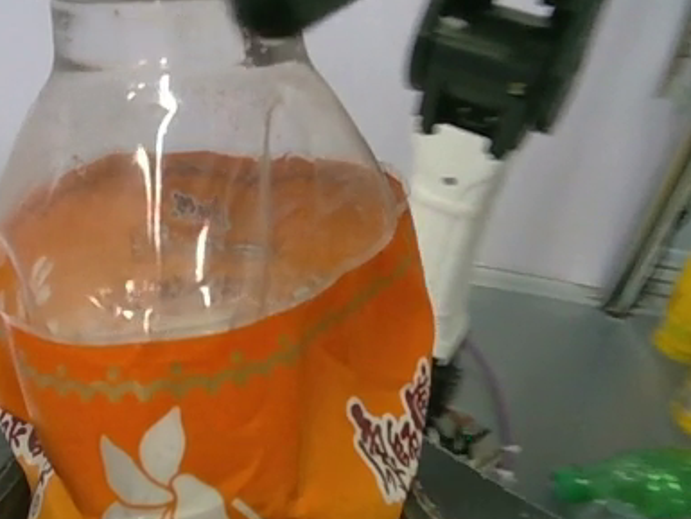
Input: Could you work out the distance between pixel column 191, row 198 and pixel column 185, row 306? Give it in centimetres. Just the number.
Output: 1.0
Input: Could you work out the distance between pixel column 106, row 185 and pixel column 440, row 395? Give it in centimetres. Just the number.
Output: 59.1
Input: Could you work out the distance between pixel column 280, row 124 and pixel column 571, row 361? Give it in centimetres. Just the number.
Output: 82.3
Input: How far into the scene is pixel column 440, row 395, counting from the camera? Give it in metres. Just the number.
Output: 0.642
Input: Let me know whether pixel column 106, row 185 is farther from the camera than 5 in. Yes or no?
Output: no
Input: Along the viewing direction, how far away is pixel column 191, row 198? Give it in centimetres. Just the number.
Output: 7.1
